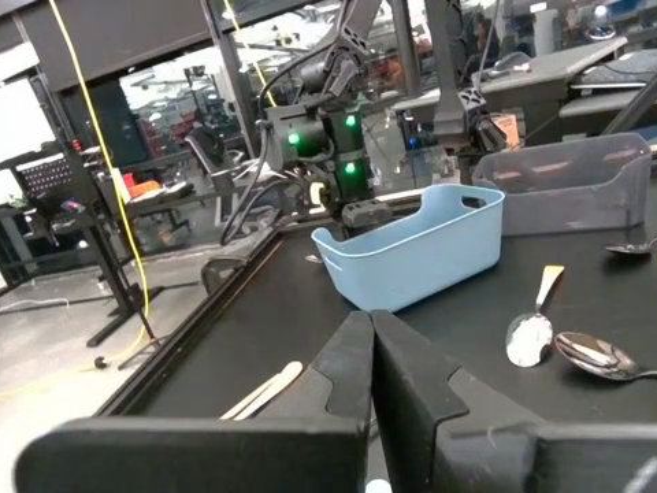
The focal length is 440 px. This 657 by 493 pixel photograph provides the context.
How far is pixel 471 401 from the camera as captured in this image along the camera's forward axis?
6.2cm

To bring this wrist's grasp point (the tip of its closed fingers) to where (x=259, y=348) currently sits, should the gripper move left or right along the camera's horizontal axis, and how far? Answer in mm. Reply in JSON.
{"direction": "left", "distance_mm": 85}

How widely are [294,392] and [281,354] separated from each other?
0.41 meters

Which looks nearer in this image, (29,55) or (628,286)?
(628,286)

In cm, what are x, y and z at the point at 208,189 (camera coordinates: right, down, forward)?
(-62.6, -29.6, 231.2)

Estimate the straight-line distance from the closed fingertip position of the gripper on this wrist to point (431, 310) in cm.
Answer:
36.8

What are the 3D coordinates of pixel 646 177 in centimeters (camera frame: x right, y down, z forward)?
(36.0, -7.8, 49.9)

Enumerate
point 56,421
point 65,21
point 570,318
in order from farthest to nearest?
1. point 65,21
2. point 56,421
3. point 570,318

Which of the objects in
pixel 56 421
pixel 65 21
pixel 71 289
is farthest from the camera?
pixel 71 289

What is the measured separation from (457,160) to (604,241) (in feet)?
0.91

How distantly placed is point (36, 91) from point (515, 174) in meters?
3.93

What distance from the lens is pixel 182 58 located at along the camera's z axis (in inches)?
134.57

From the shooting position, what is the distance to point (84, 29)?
3.32 m

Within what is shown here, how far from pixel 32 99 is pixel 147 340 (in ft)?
7.63

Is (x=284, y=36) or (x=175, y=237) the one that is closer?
(x=284, y=36)

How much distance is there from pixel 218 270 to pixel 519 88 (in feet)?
2.53

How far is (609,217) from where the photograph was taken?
0.52 m

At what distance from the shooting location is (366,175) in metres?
0.59

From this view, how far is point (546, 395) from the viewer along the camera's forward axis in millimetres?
315

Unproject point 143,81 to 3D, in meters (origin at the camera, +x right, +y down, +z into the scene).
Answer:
(-1.478, -1.312, 3.511)

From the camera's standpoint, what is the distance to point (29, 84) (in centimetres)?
340.0

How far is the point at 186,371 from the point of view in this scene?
18.66 inches

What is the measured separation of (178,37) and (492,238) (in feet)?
11.30

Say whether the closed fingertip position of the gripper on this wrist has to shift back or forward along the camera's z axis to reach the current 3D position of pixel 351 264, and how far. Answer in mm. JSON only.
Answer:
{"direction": "forward", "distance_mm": 348}

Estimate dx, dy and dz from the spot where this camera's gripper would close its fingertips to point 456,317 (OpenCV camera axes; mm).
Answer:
(117, 50, 329)

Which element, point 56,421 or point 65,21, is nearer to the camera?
point 56,421

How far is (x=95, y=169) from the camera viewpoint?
7.053 feet
